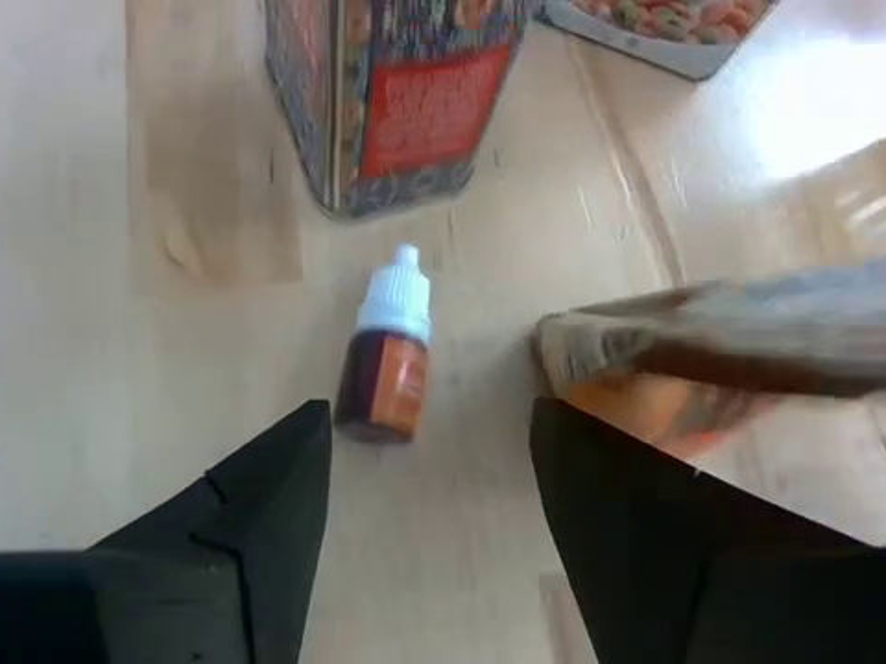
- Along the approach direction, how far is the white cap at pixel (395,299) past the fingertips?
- Approx. 1.3 in.
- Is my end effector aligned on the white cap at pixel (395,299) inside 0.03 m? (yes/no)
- Yes
